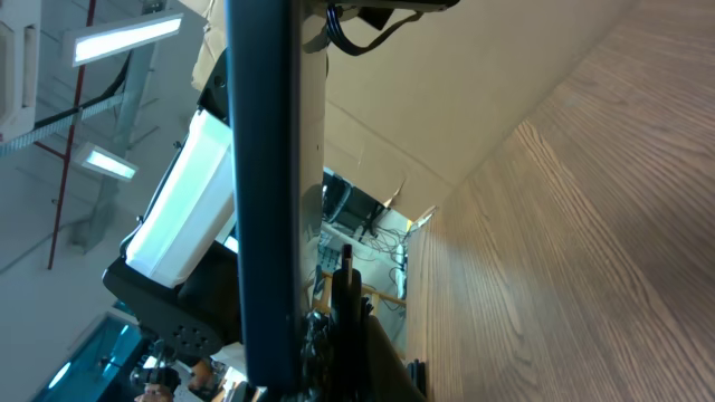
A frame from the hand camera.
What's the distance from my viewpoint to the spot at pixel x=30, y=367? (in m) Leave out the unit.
4.086
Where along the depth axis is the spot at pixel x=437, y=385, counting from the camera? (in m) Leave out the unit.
0.563
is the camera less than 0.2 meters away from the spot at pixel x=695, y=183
no
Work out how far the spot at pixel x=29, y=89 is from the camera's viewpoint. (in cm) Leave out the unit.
257.7
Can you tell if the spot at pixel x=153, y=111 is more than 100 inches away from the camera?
yes
